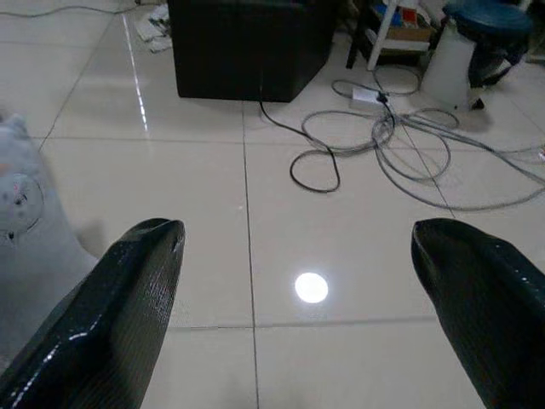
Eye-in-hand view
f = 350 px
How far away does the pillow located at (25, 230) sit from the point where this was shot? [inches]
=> 16.9 inches
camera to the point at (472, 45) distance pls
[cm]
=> 103.0 centimeters
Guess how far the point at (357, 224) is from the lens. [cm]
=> 83.7 centimeters
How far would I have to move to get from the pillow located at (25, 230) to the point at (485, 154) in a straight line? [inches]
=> 45.7 inches
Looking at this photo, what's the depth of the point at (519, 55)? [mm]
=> 1029 millimeters
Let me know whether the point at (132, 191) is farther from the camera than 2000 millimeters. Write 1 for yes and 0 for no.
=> 0
